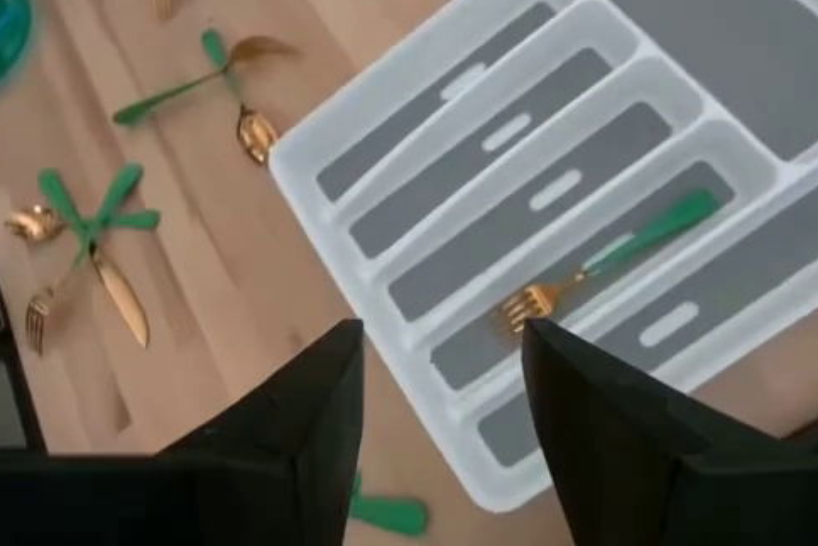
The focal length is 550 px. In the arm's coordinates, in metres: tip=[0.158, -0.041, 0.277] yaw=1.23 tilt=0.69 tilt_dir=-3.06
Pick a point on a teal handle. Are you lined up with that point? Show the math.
Teal handle: pixel (387, 511)
Going straight down, the gripper lands at: (542, 374)
Error right in the picture ≈ -0.111 m
Error up in the picture ≈ -0.092 m
Picture right, in the arm's axes = (cos(yaw), sin(yaw)) = (cos(1.23), sin(1.23)) = (0.334, 0.942)
Picture up, in the arm's axes = (-sin(yaw), cos(yaw)) = (-0.942, 0.334)
Move = error right × picture right + error up × picture up = -0.111 × (0.334, 0.942) + (-0.092) × (-0.942, 0.334) = (0.050, -0.135) m
New position = tip + move = (0.158, -0.041) + (0.050, -0.135) = (0.208, -0.176) m
Length of the move = √(0.050² + (-0.135)²) = 0.144 m
Lined up (within 0.02 m)? 0.144 ≥ 0.02, so no
